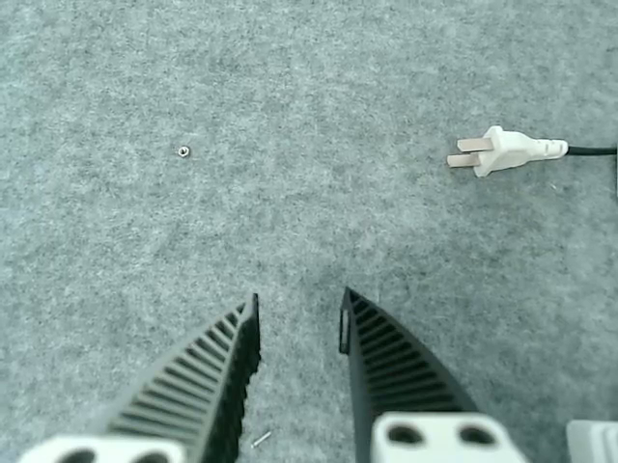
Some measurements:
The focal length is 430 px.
the tiny screw at pixel (184, 150) distance to camera: 21.4 cm
the spot at pixel (179, 269) depth (from camera): 19.6 cm
deeper object, the spot at pixel (29, 114) vs the loose white two-prong plug at pixel (507, 150): The spot at pixel (29, 114)
sensor-to-spot at pixel (322, 28) distance: 23.4 cm
the spot at pixel (566, 197) observed depth: 20.1 cm
